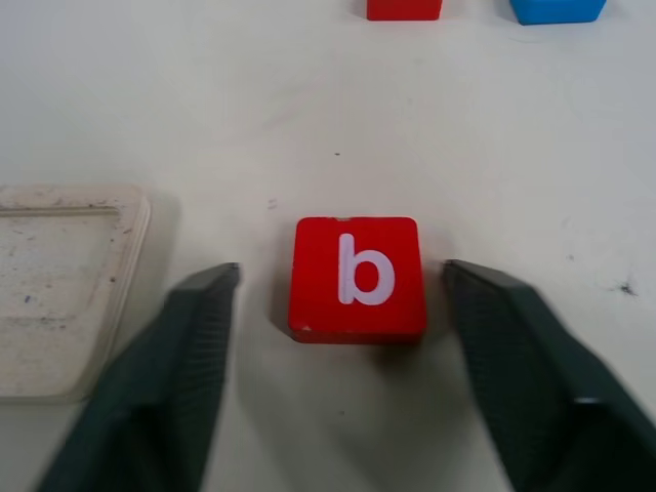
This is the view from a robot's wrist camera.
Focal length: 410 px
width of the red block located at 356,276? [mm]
31
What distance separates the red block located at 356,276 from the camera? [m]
0.097
